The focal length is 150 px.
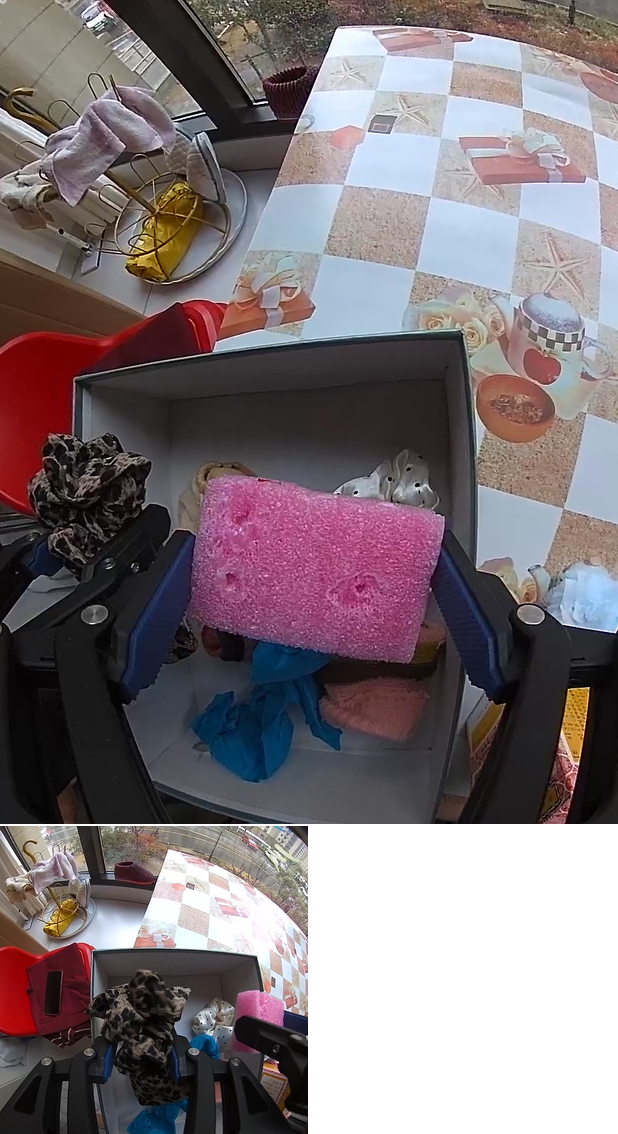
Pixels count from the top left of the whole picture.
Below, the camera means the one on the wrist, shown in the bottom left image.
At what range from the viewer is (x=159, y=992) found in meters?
0.079

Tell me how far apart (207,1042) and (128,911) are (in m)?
0.946

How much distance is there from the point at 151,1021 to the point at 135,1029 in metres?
0.011

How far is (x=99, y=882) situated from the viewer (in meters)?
0.741

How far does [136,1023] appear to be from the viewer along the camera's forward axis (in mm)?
78

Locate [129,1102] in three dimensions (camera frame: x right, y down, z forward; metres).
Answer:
(-0.036, 0.206, 0.177)

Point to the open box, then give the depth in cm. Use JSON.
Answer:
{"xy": [175, 953], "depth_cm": 14.7}

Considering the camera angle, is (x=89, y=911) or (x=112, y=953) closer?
(x=112, y=953)

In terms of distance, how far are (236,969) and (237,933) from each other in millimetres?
139

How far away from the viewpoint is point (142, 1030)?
0.264 ft

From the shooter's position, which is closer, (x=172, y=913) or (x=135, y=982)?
(x=135, y=982)

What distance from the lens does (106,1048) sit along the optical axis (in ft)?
0.253

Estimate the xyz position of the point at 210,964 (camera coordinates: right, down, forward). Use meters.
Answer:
(0.078, -0.022, 0.189)

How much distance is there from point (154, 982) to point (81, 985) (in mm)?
433

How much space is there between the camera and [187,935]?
0.859 feet

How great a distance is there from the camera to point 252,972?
17.0 centimetres

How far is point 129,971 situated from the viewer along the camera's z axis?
0.201 metres

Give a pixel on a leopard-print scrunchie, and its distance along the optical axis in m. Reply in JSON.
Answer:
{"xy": [142, 1015], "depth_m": 0.078}

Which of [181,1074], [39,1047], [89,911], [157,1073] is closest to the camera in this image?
[181,1074]
